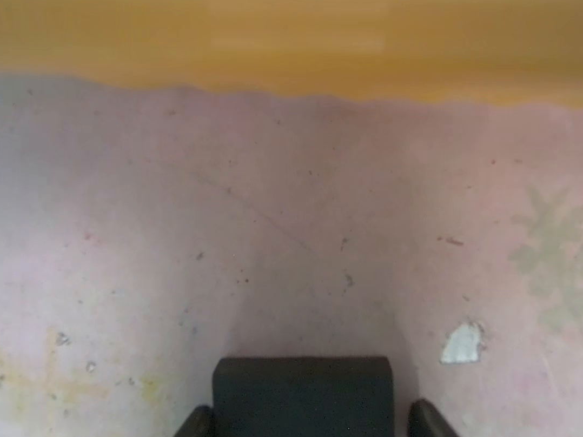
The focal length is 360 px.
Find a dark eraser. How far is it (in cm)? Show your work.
Pixel: (303, 411)
Opposite edges: (215, 415), (393, 415)
Apparent size = 393 − 215 = 178 px
Real size ≈ 4.3 cm
Depth = focal length × real size ÷ apparent size = 360 × 4.3 ÷ 178 = 8.7 cm
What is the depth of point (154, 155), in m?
0.093
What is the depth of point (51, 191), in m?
0.095
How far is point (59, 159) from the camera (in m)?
0.095
